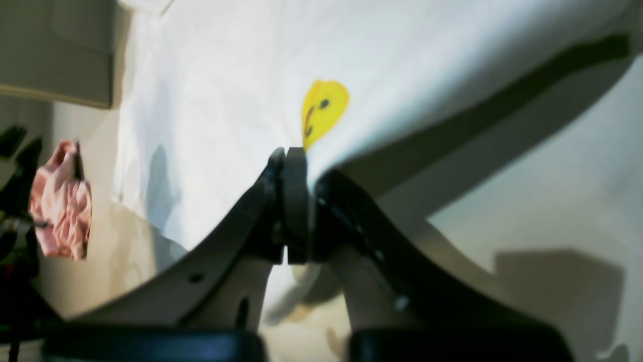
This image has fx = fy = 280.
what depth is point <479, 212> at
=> Around 11.5cm
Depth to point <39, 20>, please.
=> Around 42.9cm
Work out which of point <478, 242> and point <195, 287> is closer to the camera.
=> Point <195, 287>
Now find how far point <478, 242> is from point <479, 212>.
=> Around 1.2cm
